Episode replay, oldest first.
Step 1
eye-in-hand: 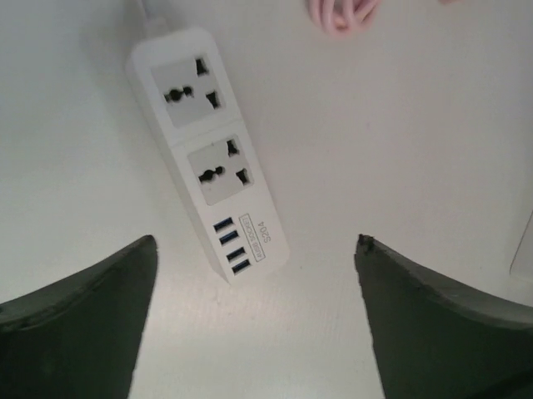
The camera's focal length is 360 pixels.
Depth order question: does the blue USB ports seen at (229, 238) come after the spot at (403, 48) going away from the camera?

No

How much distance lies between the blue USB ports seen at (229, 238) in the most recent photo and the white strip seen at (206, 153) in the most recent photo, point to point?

2.2 in

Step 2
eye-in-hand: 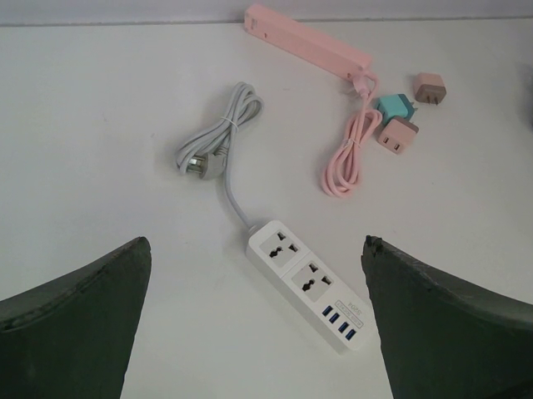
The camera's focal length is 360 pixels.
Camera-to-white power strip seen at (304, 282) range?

14.7 in

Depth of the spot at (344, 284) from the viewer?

14.8 in

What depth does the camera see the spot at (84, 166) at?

17.6 in

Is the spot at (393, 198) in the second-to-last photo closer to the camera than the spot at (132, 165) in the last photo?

Yes

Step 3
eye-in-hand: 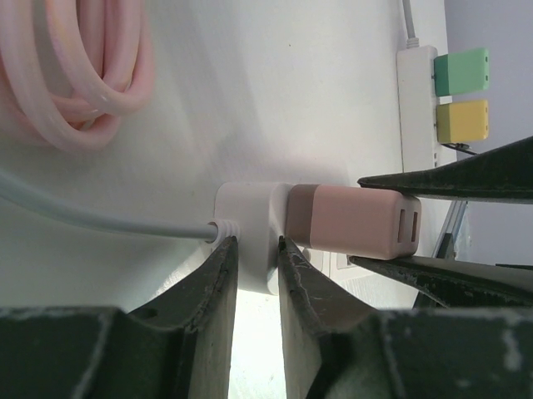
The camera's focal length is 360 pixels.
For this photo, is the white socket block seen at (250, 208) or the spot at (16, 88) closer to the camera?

The spot at (16, 88)

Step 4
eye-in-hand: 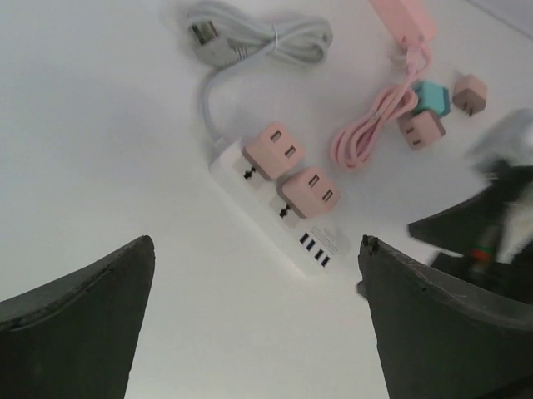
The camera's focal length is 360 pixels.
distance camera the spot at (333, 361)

14.2 in

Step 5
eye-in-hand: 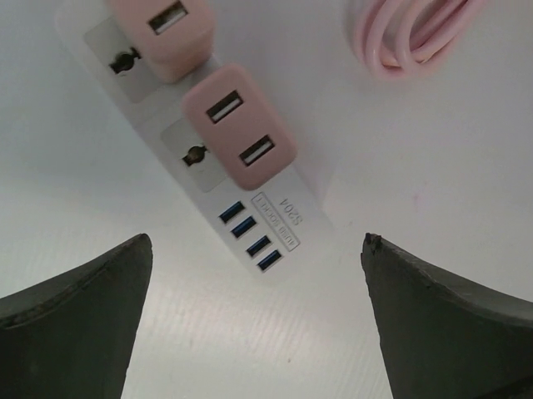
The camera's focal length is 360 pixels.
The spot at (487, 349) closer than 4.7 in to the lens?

Yes

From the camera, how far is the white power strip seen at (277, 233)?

7.0 in

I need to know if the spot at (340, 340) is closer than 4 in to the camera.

No

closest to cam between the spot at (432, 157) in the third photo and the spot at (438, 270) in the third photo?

The spot at (438, 270) in the third photo

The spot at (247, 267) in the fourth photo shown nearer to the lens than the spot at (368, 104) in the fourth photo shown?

Yes

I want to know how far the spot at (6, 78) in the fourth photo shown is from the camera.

11.5 in

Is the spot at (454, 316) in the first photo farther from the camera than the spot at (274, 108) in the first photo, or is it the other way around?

The spot at (274, 108) in the first photo

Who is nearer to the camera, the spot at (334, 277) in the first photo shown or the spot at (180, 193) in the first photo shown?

The spot at (180, 193) in the first photo shown

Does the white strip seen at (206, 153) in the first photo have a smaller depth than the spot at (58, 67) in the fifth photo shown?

No

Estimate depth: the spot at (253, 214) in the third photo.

5.7 in

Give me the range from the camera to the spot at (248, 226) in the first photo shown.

9.0 in

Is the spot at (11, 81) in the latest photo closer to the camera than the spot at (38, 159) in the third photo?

No

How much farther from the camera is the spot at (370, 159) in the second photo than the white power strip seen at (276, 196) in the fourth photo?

6.7 in

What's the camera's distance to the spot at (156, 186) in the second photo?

17.6 in

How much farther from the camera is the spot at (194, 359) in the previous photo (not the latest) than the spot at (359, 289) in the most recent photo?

3.2 in

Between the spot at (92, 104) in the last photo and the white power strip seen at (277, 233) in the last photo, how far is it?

4.5 in

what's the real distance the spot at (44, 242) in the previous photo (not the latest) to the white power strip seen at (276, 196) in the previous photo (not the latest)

7.8 in

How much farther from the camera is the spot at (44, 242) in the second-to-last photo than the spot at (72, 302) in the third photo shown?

6.6 in

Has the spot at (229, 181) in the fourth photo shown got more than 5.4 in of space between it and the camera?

Yes

